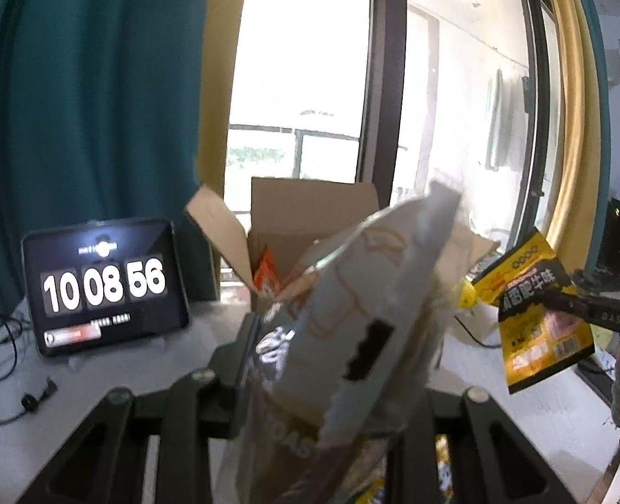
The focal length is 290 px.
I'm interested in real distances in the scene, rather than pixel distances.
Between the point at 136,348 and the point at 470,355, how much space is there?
542mm

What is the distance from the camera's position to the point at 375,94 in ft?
1.833

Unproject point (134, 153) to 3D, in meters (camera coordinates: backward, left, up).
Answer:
(-0.335, 0.247, 0.141)

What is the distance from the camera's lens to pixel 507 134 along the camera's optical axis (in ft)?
4.603

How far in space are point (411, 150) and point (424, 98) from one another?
47.4 cm

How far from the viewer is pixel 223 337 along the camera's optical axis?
42.0 centimetres

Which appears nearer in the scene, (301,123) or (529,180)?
(529,180)

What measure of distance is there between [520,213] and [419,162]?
136.7 cm

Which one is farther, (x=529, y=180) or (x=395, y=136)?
(x=529, y=180)

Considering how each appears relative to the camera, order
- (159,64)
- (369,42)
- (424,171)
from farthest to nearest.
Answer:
(424,171) > (369,42) > (159,64)

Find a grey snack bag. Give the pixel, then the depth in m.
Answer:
(344,323), 0.059 m

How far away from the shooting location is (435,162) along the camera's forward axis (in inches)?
87.58

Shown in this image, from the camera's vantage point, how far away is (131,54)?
260mm

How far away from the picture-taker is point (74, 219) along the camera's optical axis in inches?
12.72

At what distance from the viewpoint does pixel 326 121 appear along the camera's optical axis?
195.6cm

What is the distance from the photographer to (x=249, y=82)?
164.2 cm

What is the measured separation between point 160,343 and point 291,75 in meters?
1.909

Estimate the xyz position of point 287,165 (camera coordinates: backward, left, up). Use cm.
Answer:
(-200.7, 15.8, 62.5)
